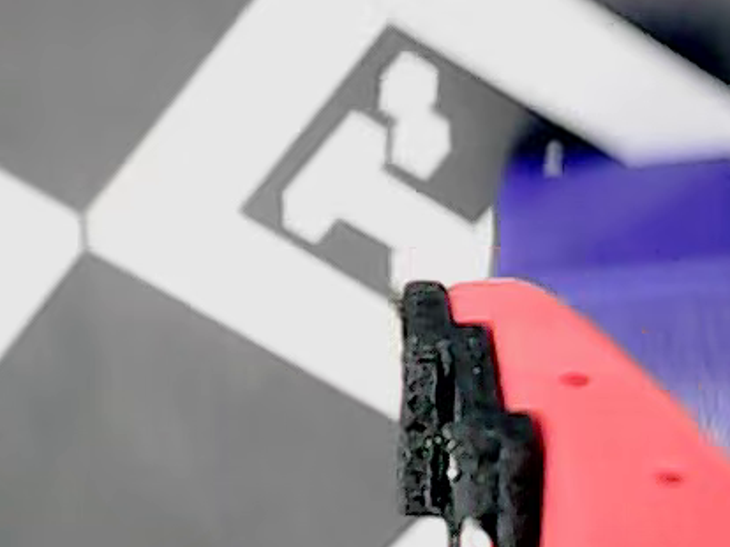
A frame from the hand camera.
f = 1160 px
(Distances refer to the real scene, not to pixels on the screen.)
* **range the spot at pixel [367, 44] to the spot at pixel [260, 415]:** 6 centimetres
* **camera-nearest of the spot at pixel [260, 415] and the spot at pixel [367, 44]:** The spot at pixel [367, 44]
* **the spot at pixel [96, 284] range from camera:** 17 centimetres
* **the spot at pixel [318, 27] z distance from camera:** 15 centimetres
* **lens-to-spot at pixel [401, 108] distance:** 16 centimetres
* **distance between the spot at pixel [62, 164] and the spot at pixel [96, 119]:** 1 centimetre
* **the spot at pixel [96, 119] depth from viewpoint:** 16 centimetres
